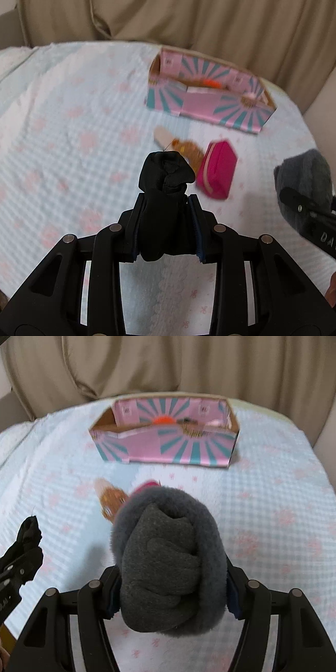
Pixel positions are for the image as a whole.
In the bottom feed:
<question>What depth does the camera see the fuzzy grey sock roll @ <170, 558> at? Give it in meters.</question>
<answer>about 0.07 m</answer>
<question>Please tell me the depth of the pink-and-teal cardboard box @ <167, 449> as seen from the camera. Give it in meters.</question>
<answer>about 0.31 m</answer>
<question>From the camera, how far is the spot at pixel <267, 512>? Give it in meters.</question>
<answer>about 0.25 m</answer>
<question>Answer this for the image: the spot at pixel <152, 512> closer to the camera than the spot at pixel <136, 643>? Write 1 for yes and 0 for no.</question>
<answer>1</answer>
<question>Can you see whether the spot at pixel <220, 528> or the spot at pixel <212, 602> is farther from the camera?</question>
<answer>the spot at pixel <220, 528></answer>
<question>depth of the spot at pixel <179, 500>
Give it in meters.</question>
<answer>about 0.09 m</answer>
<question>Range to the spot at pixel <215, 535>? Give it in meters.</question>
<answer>about 0.08 m</answer>
